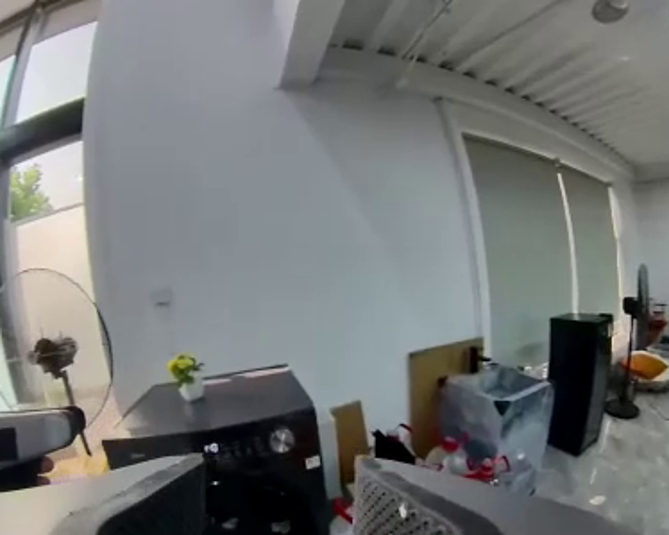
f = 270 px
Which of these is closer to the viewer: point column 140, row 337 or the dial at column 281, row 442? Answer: Of point column 140, row 337 and the dial at column 281, row 442, the one in front from the camera's view is the dial at column 281, row 442.
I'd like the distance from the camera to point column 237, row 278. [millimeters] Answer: In this image, the depth of point column 237, row 278 is roughly 1318 mm.
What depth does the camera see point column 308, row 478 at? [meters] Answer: Looking through the camera, point column 308, row 478 is about 0.587 m away.
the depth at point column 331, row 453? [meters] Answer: From where the picture was taken, point column 331, row 453 is about 1.291 m away.
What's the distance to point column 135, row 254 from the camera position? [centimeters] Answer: The estimated depth of point column 135, row 254 from the camera is 115.2 cm.
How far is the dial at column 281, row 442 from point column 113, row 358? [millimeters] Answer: The straight-line distance between the dial at column 281, row 442 and point column 113, row 358 is 1112 mm.
